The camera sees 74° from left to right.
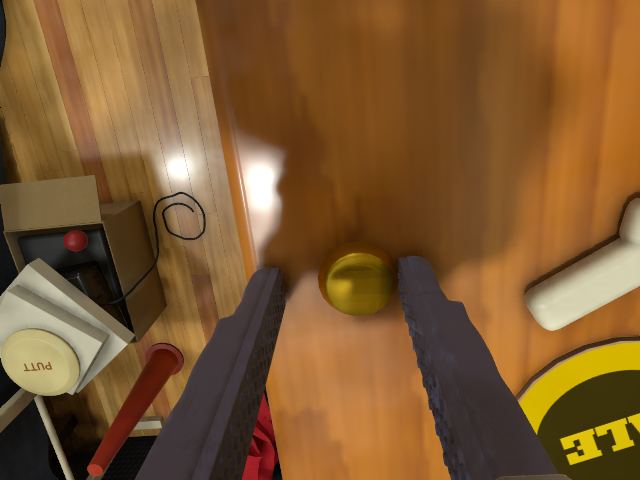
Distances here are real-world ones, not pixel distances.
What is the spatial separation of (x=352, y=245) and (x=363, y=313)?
2.7 cm

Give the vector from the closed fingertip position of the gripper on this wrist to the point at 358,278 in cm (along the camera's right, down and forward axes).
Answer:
(0.7, -0.2, -0.5)

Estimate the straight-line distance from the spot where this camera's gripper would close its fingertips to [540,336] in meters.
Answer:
0.09

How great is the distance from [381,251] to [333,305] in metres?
0.03

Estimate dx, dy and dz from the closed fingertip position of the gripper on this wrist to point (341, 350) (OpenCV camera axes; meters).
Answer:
(0.001, 0.030, 0.013)

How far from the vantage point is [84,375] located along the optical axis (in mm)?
965

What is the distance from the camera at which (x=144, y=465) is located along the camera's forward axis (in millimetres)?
80

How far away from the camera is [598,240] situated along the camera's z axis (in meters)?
0.16

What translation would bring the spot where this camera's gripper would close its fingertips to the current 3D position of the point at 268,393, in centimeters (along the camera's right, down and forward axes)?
(-3.1, 5.3, 2.5)

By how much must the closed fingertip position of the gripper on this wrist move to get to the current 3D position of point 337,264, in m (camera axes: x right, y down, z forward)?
(-0.001, -0.007, -0.007)

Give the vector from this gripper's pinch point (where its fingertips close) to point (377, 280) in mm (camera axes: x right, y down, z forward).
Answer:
(14, -1, -5)

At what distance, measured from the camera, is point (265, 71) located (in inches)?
5.68

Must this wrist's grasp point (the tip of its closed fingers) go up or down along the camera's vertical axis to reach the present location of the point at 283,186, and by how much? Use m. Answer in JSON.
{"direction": "up", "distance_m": 0.036}

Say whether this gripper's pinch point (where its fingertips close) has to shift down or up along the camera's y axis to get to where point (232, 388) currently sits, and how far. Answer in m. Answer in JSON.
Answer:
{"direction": "down", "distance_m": 0.018}

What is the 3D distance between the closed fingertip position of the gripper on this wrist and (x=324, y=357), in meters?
0.04

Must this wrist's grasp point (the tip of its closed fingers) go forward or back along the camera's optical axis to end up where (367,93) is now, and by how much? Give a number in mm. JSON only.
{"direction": "back", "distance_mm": 22}

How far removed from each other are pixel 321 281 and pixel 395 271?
1.13 inches

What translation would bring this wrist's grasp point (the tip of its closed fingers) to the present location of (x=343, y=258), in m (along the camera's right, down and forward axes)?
(0.001, -0.009, -0.007)

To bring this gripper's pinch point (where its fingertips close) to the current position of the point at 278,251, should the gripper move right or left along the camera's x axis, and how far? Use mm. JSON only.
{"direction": "left", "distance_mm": 24}

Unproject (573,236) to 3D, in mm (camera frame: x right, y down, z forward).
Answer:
(95, -1, 160)
